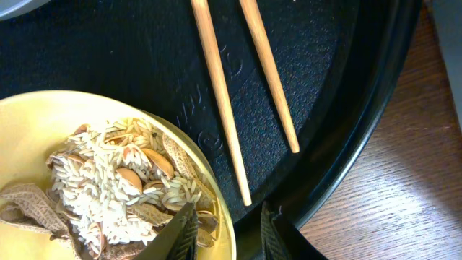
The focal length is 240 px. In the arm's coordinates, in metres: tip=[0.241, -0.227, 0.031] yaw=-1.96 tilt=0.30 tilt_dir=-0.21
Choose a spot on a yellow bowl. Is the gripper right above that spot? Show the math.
Yellow bowl: pixel (42, 115)
Where the gripper would land: (233, 178)
Offset right in the image ≈ -0.085 m
Offset up in the image ≈ 0.038 m
Image right, in the arm's axes = (cos(yaw), sin(yaw)) = (cos(-1.96), sin(-1.96)) = (-0.379, -0.925)
Image up, in the arm's axes = (-sin(yaw), cos(yaw)) = (0.925, -0.379)
Move = offset right × image right + offset up × image up = -0.085 × (-0.379, -0.925) + 0.038 × (0.925, -0.379) = (0.067, 0.064) m
Goal = tip + move = (0.241, -0.227) + (0.067, 0.064) = (0.308, -0.163) m
Distance to move = √(0.067² + 0.064²) = 0.093 m
Lined up (within 0.02 m)? 0.093 ≥ 0.02, so no
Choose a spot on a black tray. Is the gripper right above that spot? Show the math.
Black tray: pixel (114, 49)
Where the gripper would land: (233, 178)
Offset right in the image ≈ -0.063 m
Offset up in the image ≈ 0.070 m
Image right, in the arm's axes = (cos(yaw), sin(yaw)) = (cos(-1.96), sin(-1.96)) = (-0.379, -0.925)
Image up, in the arm's axes = (-sin(yaw), cos(yaw)) = (0.925, -0.379)
Move = offset right × image right + offset up × image up = -0.063 × (-0.379, -0.925) + 0.070 × (0.925, -0.379) = (0.089, 0.032) m
Goal = tip + move = (0.241, -0.227) + (0.089, 0.032) = (0.330, -0.195) m
Distance to move = √(0.089² + 0.032²) = 0.095 m
Lined up (within 0.02 m)? 0.095 ≥ 0.02, so no
